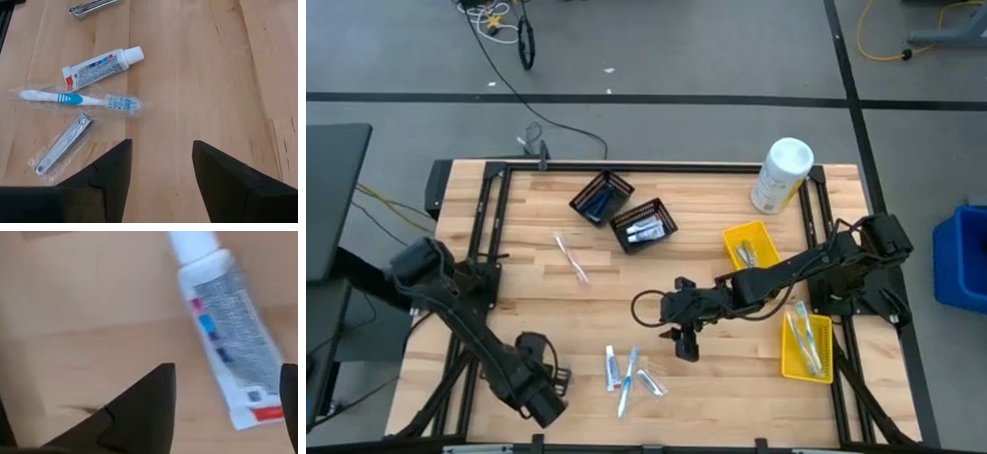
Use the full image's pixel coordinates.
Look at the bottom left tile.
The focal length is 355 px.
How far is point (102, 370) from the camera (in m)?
0.185
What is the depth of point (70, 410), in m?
0.198
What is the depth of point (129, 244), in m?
0.161
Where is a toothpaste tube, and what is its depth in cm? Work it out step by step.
Location: (222, 320)
Opposite edges: (199, 328), (255, 306)
Span in the image = sqrt((255 - 199)**2 + (328 - 306)**2) = 60 px
True span ~ 2.5 cm
Distance = focal length * true span / span in the image = 355 * 2.5 / 60 = 14.8 cm
